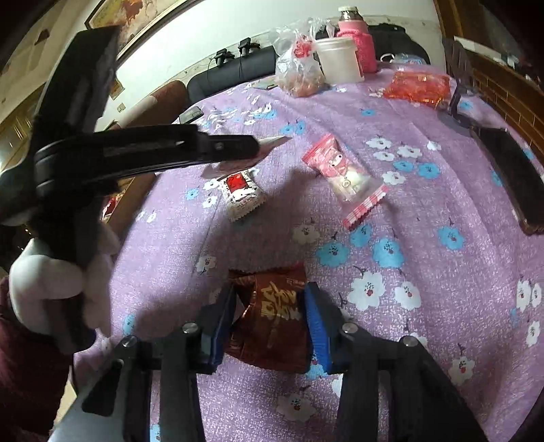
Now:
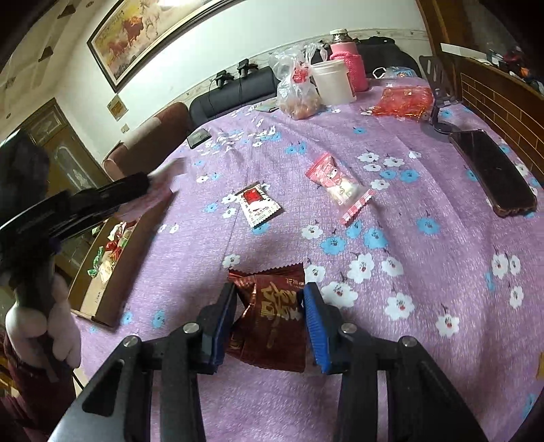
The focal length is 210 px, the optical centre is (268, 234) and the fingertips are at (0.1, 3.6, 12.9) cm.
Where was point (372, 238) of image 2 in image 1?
[384, 252]
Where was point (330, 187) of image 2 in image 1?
[332, 177]
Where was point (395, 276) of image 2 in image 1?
[410, 310]
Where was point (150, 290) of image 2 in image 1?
[122, 289]
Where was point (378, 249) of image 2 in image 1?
[391, 269]
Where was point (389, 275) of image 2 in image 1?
[403, 308]
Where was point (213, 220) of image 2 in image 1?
[192, 209]
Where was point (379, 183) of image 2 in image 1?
[392, 176]
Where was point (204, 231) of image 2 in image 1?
[181, 222]
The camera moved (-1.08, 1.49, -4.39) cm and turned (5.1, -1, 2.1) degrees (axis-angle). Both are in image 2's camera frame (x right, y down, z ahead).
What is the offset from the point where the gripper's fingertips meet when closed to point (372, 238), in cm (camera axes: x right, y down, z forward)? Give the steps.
In image 1: (384, 252)
Lens distortion: noticeable, but triangulation still works here
Without the rotation = (384, 252) rotated by (-5.1, 1, -2.1) degrees = (391, 267)
Disparity in y = 267 - 238 = 29 px
Pixels from centre = 267 - 234 = 33 px
Depth = (focal length * move down - pixels from centre * move ahead) / disparity = (210 * 1.49 - 33 * (-4.39)) / 29 = (312.9 - (-144.87)) / 29 = 457.77 / 29 = 15.8 cm
Right of the camera ≈ 8.6 cm
Down from the camera ≈ 0.3 cm
From the fingertips = (right, down, depth) - fingertips = (8.6, 0.3, 15.8) - (0.1, 3.6, 12.9) = (8.5, -3.3, 2.9) cm
If I closed now, would that point be between the fingertips? no
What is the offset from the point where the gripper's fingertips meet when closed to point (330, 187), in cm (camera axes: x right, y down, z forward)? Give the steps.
In image 1: (332, 177)
Lens distortion: small
Without the rotation = (332, 177) rotated by (-5.1, 1, -2.1) degrees = (333, 194)
Disparity in y = 194 - 187 = 7 px, too small to triangulate
Depth by eye ≈ 21.5 cm
Right of the camera ≈ 6.7 cm
Down from the camera ≈ -5.0 cm
From the fingertips = (right, down, depth) - fingertips = (6.7, -5.0, 21.5) - (0.1, 3.6, 12.9) = (6.6, -8.6, 8.6) cm
If I closed now, would that point be between the fingertips? no
